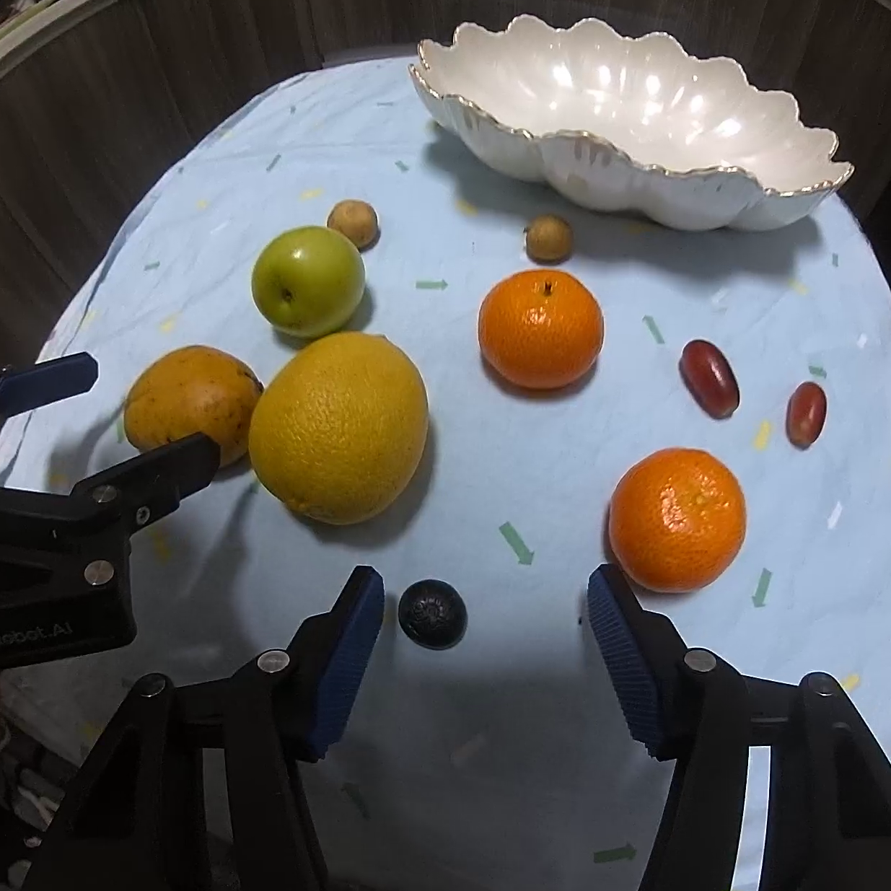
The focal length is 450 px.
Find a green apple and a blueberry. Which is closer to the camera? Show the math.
Green apple: pixel (307, 281), depth ≈ 14.9 cm
Blueberry: pixel (432, 613), depth ≈ 12.9 cm
Depths: 12.9 < 14.9
Closer: blueberry
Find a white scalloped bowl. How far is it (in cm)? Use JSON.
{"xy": [628, 124], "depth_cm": 25.4}
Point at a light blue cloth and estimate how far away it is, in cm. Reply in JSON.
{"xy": [484, 769], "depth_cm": 11.7}
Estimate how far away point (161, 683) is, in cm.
6.0
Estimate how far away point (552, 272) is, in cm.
15.0
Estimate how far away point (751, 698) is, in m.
0.065
